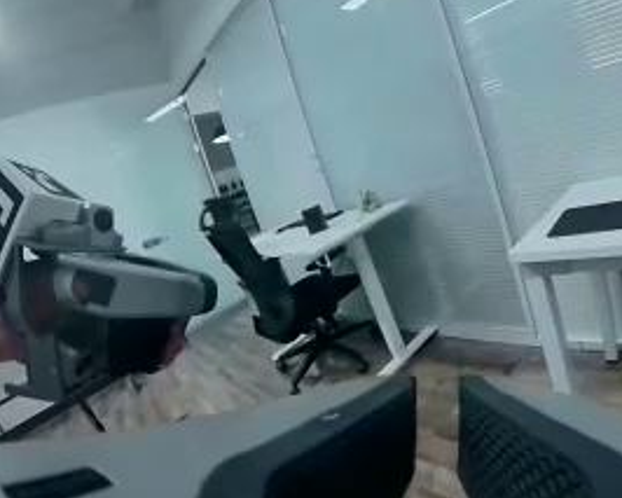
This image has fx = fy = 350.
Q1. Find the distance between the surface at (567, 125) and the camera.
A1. 97.2 cm.

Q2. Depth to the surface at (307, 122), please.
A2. 221.7 cm.

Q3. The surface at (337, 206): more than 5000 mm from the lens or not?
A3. No.

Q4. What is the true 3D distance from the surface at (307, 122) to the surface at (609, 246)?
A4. 197.9 cm.

